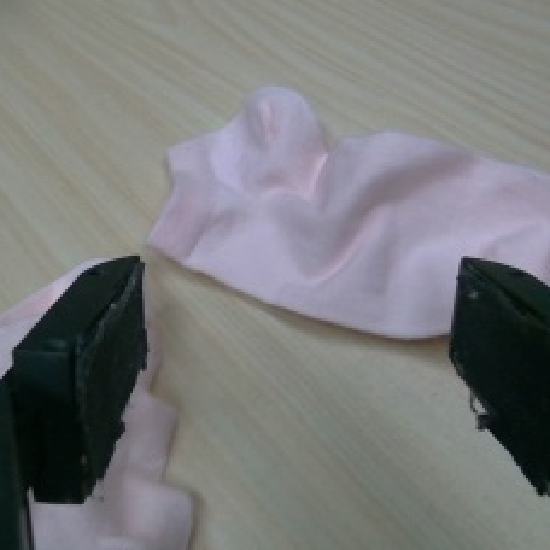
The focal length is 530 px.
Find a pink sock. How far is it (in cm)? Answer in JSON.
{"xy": [334, 230], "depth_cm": 19.6}
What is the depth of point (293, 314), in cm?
20.3
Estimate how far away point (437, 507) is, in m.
0.166
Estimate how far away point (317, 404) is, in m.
0.186
